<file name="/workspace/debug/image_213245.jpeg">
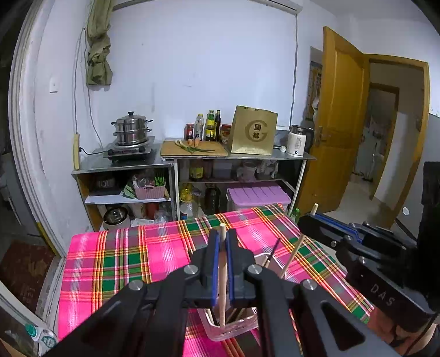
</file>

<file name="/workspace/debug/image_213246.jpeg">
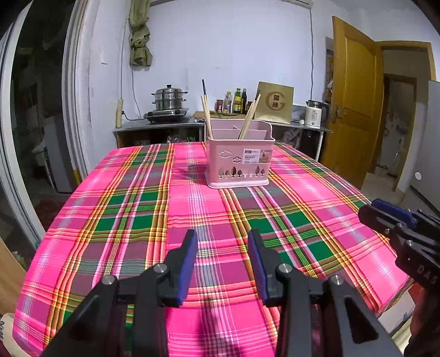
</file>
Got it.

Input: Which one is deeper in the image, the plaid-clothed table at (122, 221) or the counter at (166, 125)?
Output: counter
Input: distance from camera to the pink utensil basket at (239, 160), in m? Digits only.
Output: 0.38
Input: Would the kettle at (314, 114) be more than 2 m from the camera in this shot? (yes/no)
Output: no
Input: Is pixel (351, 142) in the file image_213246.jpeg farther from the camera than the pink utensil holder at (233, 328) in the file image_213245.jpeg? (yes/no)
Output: yes
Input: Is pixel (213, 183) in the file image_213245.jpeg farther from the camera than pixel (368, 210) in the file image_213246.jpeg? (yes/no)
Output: yes
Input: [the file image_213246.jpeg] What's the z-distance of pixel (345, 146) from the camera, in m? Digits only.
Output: 1.46
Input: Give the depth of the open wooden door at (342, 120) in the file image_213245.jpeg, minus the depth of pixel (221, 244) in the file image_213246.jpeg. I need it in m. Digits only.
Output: 1.09
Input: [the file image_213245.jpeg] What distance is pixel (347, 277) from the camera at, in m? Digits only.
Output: 0.08
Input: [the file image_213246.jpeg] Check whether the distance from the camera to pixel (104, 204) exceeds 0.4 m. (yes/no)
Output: no
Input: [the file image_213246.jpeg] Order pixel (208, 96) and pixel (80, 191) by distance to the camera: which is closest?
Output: pixel (80, 191)
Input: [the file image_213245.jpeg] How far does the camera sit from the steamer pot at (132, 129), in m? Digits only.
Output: 1.06
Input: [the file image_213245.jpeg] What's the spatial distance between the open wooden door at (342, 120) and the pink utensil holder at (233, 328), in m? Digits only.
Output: 1.80
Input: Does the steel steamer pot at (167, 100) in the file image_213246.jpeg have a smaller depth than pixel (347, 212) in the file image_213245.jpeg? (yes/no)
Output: yes
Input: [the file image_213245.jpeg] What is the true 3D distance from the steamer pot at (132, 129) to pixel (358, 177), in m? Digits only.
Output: 3.89
